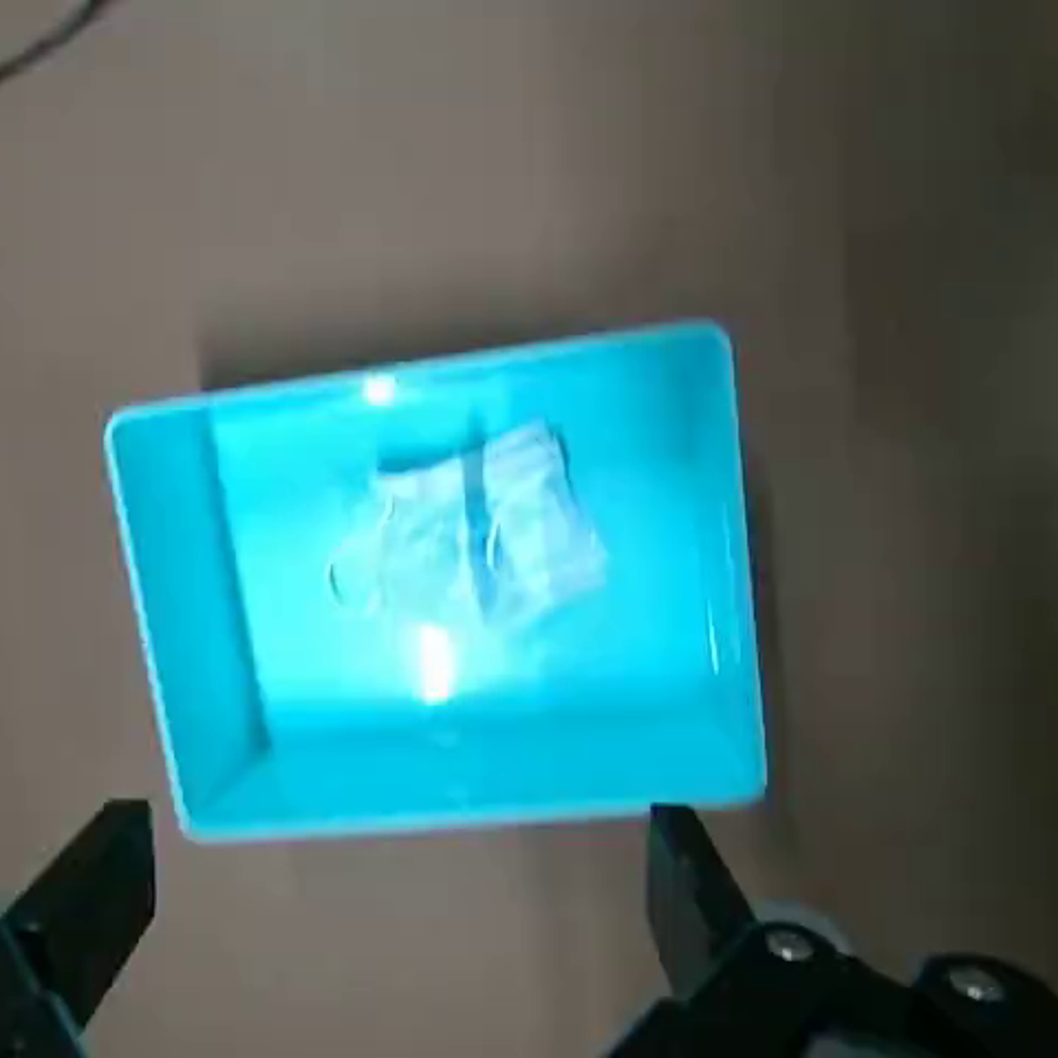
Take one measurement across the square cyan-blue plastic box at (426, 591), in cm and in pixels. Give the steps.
Actual size: about 31.7 cm
Endpoints: (138, 619), (750, 560)
Size in pixels = sqrt((750 - 138)^2 + (619 - 560)^2) = 615 px
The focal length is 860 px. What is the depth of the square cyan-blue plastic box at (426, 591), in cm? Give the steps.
Depth = focal length * actual size / size in pixels = 860 * 31.7 / 615 = 44.3 cm
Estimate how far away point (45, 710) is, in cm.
57.7
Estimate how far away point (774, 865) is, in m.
0.53
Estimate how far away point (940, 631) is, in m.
0.50
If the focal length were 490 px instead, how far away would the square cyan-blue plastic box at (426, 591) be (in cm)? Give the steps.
Depth = focal length * actual size / size in pixels = 490 * 31.7 / 615 = 25.3 cm
